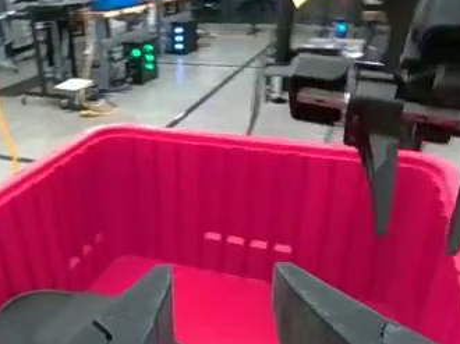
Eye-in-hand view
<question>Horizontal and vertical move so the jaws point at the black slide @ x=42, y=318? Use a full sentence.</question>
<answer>Aiming the tool tip at the black slide @ x=42, y=318 without moving forward requires 0.133 metres left and 0.180 metres down.</answer>
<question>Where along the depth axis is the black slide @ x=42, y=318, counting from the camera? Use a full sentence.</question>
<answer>The z-distance from the camera to the black slide @ x=42, y=318 is 0.399 metres.</answer>
